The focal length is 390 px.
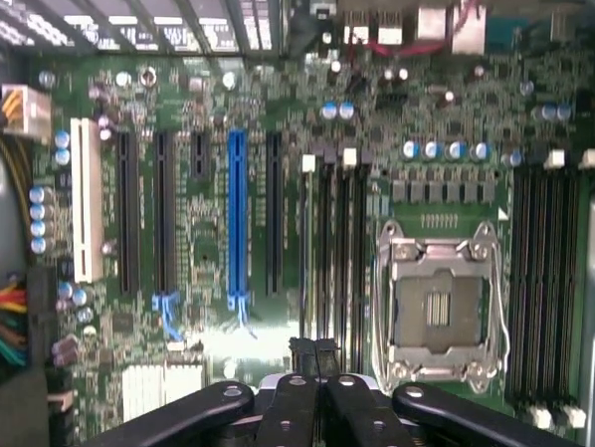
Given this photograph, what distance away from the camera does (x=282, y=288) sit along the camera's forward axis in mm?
228

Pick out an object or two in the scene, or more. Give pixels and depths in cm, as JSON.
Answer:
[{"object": "motherboard", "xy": [210, 242], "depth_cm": 22.6}, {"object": "CPU socket", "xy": [439, 307], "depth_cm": 23.1}]

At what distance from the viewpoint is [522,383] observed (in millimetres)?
234

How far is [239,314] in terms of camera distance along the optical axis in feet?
0.703

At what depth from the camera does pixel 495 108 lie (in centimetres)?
22.9

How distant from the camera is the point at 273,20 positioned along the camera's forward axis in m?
0.178

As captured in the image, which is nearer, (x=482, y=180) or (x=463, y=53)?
(x=463, y=53)

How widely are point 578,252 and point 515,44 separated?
12.9cm

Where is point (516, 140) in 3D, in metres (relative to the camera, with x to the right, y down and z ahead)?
(0.129, -0.049, 0.230)

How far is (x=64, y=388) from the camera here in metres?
0.222

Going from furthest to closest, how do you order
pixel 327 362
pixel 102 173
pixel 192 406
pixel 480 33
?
1. pixel 102 173
2. pixel 480 33
3. pixel 327 362
4. pixel 192 406

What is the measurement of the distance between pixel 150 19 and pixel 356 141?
4.77 inches

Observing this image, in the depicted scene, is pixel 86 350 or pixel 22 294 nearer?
pixel 22 294

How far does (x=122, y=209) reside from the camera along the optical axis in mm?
220

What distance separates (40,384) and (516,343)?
0.871 feet

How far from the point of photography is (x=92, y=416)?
0.228 metres

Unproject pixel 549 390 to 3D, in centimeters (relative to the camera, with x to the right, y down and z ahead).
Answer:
(15.3, 10.1, 23.3)

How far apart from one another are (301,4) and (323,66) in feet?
0.120
